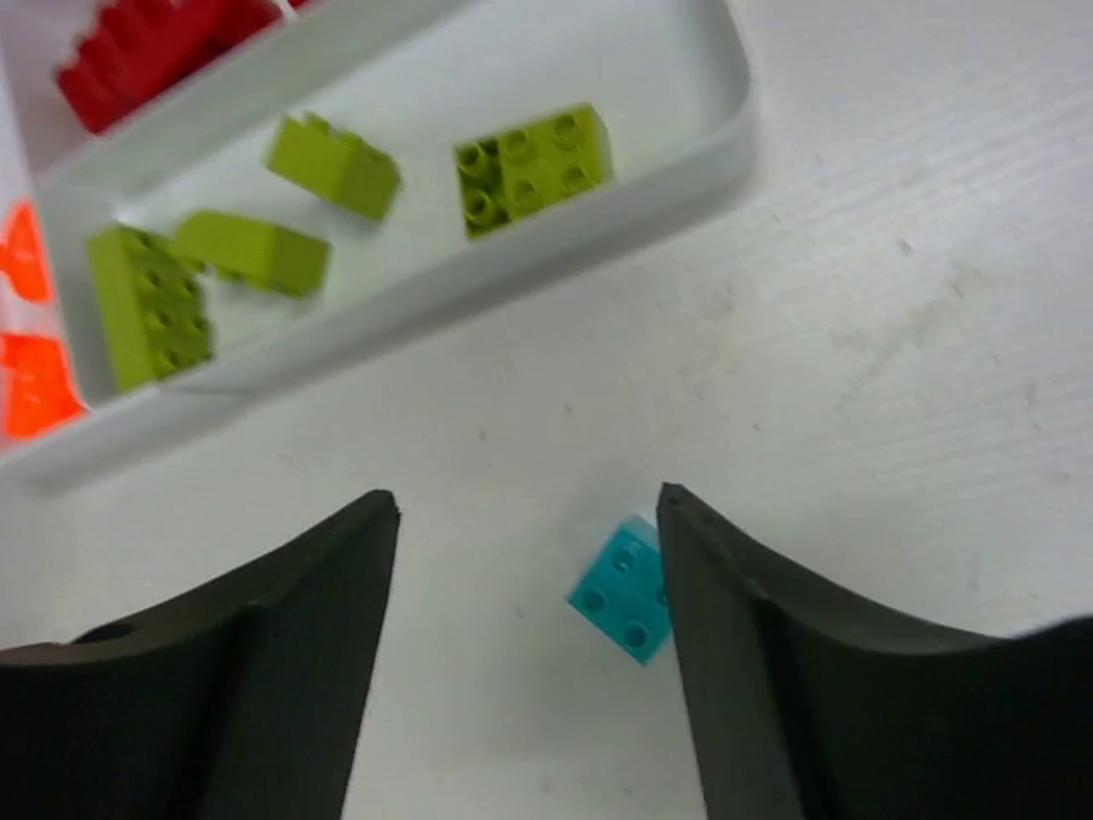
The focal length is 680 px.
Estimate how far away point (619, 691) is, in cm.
22.4
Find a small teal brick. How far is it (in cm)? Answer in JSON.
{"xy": [620, 597], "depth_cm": 20.2}
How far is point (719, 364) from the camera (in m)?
0.212
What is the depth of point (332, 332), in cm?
23.7
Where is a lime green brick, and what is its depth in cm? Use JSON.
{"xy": [332, 163], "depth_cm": 21.9}
